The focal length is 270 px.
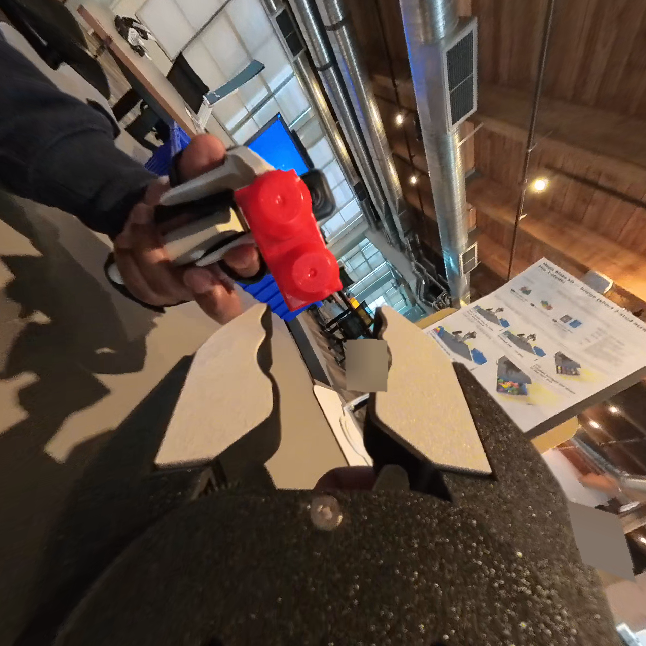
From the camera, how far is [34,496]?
13.4 centimetres

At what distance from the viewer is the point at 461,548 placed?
0.046 metres

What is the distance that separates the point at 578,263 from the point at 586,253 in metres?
0.138

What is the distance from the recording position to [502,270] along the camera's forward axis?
4.503 m

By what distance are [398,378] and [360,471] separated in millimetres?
66

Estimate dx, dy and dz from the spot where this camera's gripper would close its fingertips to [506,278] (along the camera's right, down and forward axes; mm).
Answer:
(3018, -724, 4305)

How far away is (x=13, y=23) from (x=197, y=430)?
2.012 ft

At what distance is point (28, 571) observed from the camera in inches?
4.65

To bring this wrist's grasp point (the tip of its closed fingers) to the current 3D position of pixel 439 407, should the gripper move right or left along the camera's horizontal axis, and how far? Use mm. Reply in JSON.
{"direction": "right", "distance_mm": 32}

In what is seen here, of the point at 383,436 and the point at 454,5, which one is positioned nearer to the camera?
the point at 383,436

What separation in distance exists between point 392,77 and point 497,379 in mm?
4820

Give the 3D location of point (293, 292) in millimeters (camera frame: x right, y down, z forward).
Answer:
(-14, -14, 126)

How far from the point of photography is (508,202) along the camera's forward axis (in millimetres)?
3634

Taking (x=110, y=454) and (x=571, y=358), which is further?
(x=571, y=358)

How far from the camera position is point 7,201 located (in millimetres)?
227

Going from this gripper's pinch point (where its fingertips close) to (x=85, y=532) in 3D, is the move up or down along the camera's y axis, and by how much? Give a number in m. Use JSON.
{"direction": "down", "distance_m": 0.046}

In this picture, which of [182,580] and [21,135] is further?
[21,135]

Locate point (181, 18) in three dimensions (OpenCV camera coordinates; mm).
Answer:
(-2478, -5323, 4736)

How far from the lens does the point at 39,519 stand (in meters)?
0.131

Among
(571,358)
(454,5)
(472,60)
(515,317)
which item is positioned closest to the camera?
(571,358)

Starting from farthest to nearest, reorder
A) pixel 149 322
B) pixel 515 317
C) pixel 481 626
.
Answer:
pixel 515 317
pixel 149 322
pixel 481 626

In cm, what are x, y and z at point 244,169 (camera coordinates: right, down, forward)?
(-4.0, -7.8, 13.8)

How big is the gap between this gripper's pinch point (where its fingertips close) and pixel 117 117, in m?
2.705

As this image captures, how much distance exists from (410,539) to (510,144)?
4434mm

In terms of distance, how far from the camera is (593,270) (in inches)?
113.28

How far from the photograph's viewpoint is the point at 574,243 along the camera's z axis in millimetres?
3106

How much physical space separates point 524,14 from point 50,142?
3.752m
